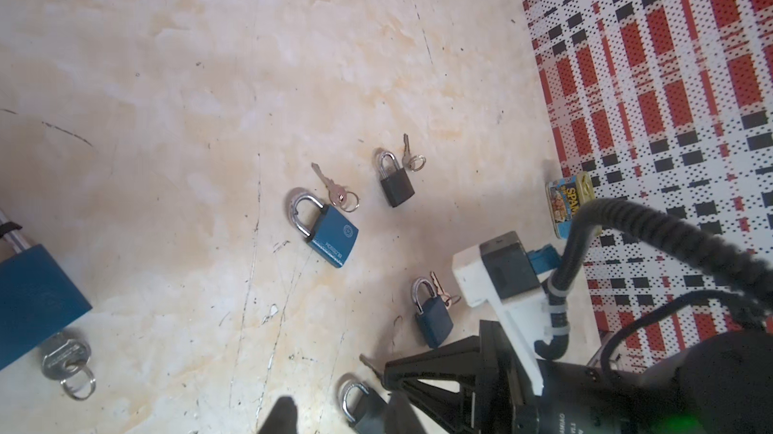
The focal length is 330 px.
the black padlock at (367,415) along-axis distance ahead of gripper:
109 mm
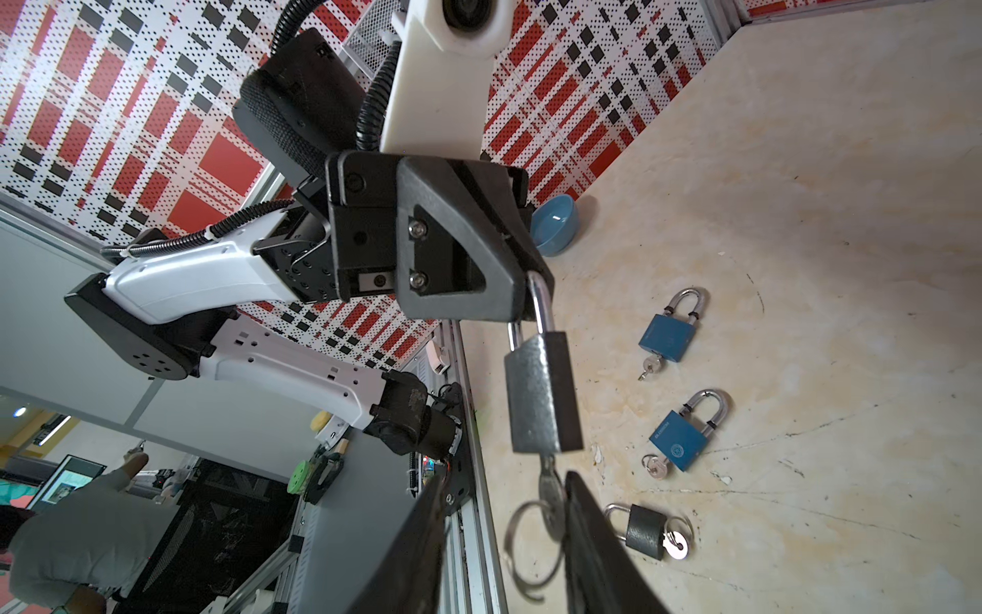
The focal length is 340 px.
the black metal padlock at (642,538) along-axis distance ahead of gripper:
108 mm
